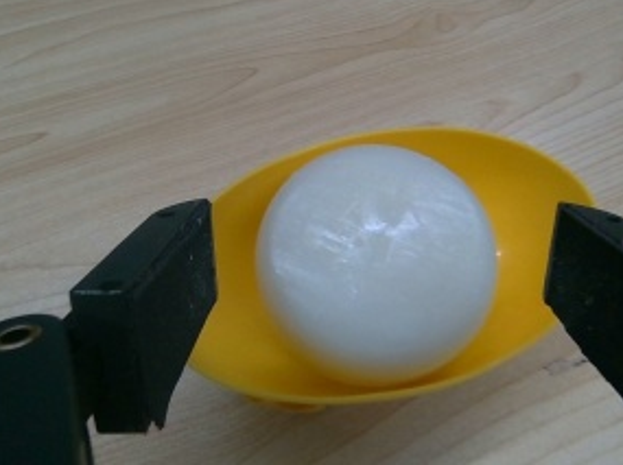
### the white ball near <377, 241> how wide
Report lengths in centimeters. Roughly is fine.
6 cm

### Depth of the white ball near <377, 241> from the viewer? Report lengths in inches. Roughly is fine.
5 in

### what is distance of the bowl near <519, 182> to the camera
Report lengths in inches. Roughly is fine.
6 in

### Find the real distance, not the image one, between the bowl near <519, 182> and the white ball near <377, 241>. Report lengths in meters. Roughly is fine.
0.06 m

